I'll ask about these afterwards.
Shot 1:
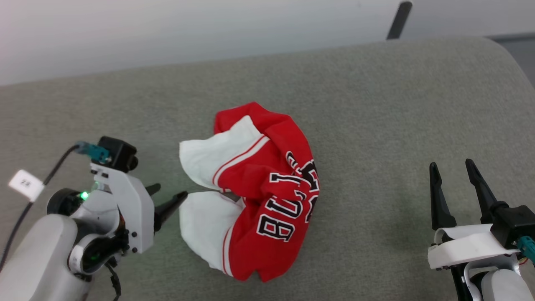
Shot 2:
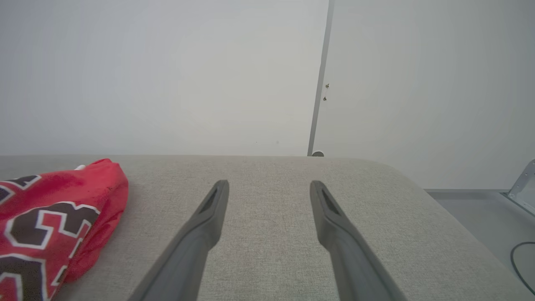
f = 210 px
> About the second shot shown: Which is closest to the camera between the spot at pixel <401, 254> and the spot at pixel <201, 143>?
The spot at pixel <401, 254> is nearer.
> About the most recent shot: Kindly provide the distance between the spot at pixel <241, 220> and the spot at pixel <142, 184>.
~17.3 cm
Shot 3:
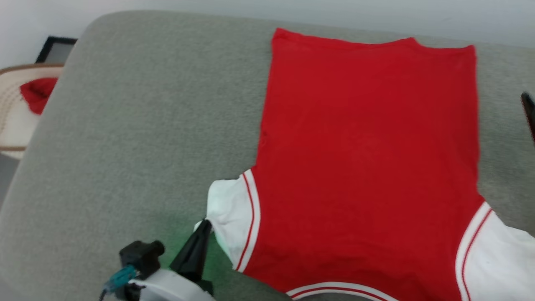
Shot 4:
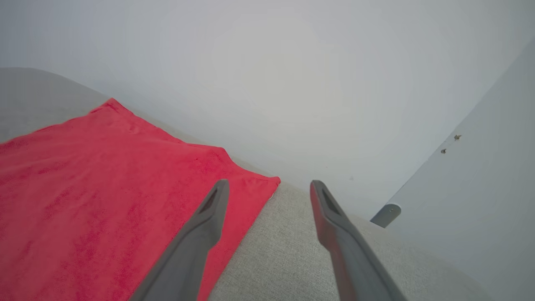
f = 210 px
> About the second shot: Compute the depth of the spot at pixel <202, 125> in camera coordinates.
About 58.9 cm.
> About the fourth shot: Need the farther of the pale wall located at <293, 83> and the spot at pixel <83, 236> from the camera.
It's the pale wall located at <293, 83>.
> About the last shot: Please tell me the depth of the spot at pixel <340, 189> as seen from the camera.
51.0 cm.
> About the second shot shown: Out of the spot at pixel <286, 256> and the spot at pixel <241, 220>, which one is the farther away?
The spot at pixel <241, 220> is further.
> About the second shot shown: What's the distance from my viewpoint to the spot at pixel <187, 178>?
Somewhere near 33.2 cm.
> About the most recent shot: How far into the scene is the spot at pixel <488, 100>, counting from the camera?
Maybe 36.3 cm.
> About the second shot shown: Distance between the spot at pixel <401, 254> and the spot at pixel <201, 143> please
They're about 54.6 cm apart.
